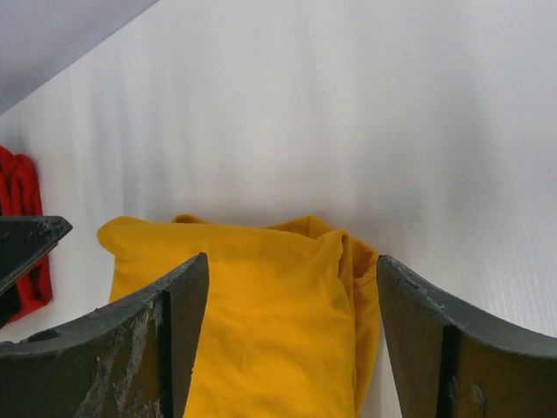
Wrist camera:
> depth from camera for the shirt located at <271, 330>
about 23.6 centimeters
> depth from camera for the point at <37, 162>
about 49.4 centimeters
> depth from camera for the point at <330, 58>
about 24.9 centimeters
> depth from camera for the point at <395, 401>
about 21.4 centimeters
